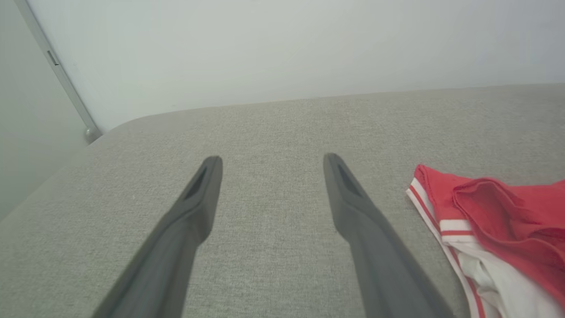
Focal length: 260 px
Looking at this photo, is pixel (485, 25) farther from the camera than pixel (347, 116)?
yes
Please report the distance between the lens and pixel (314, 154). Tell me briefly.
30.9 cm from the camera.
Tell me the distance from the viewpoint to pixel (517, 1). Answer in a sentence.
It's 48.2 cm away.
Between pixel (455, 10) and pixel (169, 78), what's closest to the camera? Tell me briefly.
Should be pixel (455, 10).
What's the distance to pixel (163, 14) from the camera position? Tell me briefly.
58.8 cm, roughly.
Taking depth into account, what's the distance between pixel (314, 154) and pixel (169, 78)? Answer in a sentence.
I'd say 56.2 cm.
